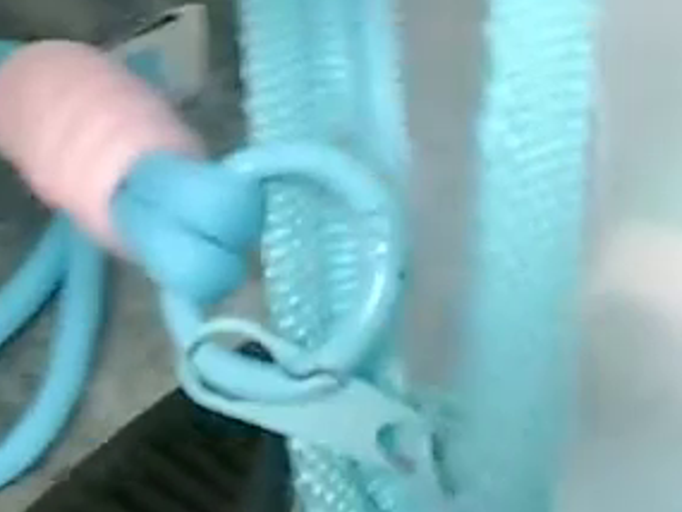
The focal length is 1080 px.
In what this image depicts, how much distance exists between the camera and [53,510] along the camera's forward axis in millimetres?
101

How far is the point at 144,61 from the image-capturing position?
18.3cm

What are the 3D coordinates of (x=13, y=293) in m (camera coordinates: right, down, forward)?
(-0.051, 0.006, 0.176)

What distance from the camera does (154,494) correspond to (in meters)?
0.104

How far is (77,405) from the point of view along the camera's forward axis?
0.590 feet

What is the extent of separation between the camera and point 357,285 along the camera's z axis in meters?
0.111

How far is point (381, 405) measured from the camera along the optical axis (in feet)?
0.375

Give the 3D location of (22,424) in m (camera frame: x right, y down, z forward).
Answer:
(-0.049, 0.026, 0.176)

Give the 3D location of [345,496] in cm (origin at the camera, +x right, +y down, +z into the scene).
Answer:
(0.1, 2.6, 12.2)

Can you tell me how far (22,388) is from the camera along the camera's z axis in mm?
178

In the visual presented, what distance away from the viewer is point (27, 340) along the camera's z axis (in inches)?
7.00

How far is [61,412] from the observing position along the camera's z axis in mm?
177
